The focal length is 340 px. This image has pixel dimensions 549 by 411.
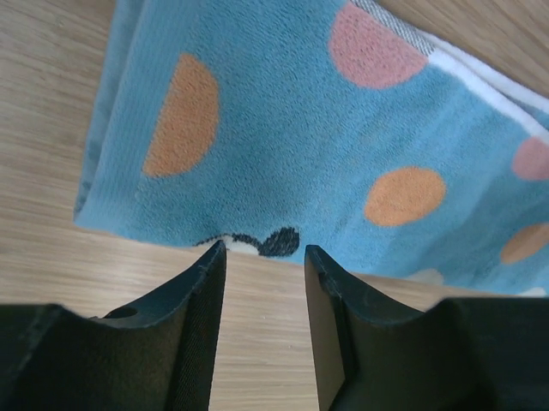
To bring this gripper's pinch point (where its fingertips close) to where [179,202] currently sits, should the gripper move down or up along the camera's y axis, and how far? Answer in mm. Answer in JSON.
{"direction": "up", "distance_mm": 20}

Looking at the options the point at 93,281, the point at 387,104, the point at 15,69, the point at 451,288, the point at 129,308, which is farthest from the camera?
the point at 451,288

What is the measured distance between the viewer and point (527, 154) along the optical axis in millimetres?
193

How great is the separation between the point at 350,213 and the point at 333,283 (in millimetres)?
95

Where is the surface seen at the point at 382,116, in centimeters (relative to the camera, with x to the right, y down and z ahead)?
(4.9, -4.2, 15.3)

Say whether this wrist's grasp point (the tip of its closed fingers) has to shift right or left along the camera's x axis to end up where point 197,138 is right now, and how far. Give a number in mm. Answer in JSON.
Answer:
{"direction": "left", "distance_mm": 28}

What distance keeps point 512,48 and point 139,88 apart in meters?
0.165

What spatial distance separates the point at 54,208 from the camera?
0.495 ft

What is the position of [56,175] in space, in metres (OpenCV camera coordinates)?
(-0.093, -0.013, 0.141)

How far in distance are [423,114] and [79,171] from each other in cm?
15.7

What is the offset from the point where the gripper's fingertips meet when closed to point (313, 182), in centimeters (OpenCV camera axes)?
(2.2, -3.0, 1.7)

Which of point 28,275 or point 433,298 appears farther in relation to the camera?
point 433,298

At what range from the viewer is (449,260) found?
0.236 meters

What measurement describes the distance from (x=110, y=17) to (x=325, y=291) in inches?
4.44

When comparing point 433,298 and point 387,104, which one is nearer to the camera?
point 387,104

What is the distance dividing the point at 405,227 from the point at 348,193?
53 mm

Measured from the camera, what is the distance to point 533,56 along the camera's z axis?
0.159 m

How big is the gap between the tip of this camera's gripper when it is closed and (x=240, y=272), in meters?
0.063

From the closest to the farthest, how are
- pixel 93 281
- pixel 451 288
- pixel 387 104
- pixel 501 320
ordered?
pixel 501 320
pixel 387 104
pixel 93 281
pixel 451 288

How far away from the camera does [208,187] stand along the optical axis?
0.149 meters

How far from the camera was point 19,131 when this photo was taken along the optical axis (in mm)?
127

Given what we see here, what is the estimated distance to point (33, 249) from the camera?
0.162 meters

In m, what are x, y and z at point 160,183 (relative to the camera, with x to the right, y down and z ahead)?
(-0.048, -0.010, 0.140)

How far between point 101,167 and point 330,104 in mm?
98

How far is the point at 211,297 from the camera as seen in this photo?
0.102 meters

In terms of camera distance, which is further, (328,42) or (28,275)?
(28,275)

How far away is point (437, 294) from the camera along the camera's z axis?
0.914 feet
